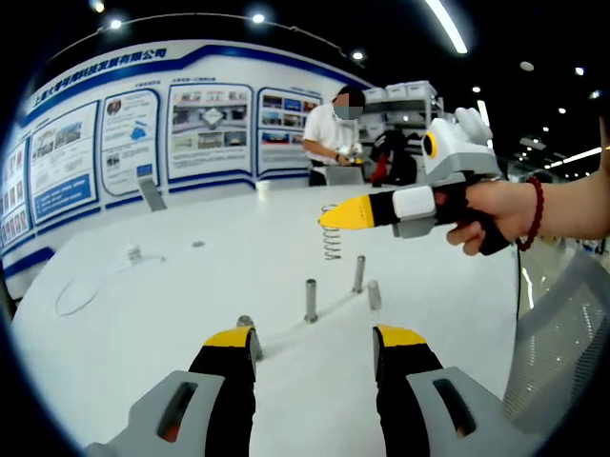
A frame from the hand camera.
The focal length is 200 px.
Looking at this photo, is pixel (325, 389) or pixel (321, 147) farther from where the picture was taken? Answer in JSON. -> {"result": "pixel (321, 147)"}
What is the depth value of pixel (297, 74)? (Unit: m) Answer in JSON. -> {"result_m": 2.078}
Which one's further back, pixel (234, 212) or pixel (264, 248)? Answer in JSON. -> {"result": "pixel (234, 212)"}
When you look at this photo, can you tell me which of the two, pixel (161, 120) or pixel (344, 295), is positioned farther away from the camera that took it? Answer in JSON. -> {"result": "pixel (161, 120)"}
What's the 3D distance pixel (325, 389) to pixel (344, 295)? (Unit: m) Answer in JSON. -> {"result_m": 0.153}
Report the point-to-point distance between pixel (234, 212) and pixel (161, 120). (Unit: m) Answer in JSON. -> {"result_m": 1.707}
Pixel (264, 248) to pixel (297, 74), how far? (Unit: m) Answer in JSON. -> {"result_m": 2.708}
